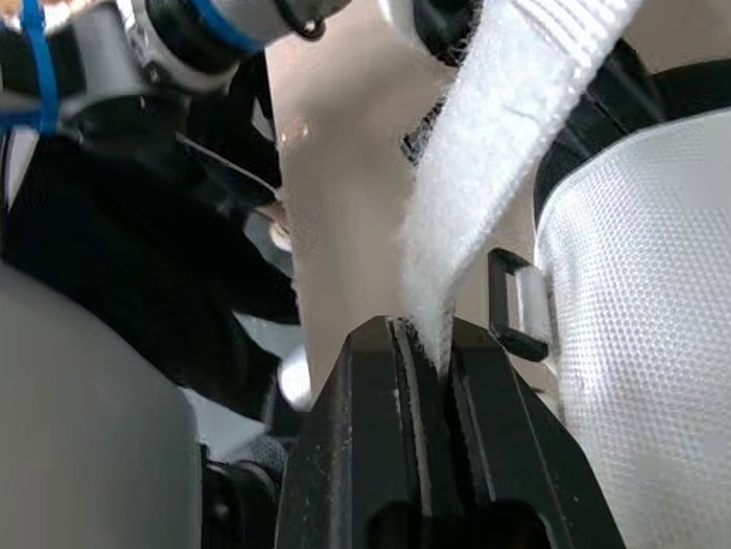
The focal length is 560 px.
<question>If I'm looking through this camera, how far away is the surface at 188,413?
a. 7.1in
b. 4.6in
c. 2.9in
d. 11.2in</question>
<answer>d</answer>
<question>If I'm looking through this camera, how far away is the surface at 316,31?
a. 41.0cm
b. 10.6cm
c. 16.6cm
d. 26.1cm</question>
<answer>d</answer>
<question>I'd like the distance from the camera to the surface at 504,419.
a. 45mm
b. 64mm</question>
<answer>b</answer>
